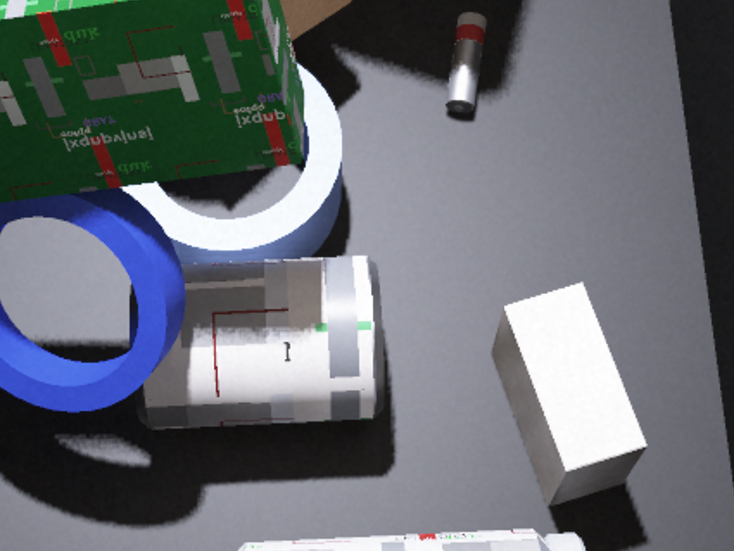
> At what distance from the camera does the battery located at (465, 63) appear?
Roughly 84.2cm.
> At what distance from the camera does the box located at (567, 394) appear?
Roughly 72.6cm.
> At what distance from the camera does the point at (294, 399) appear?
Roughly 73.5cm.
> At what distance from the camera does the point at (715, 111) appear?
Roughly 78.6cm.
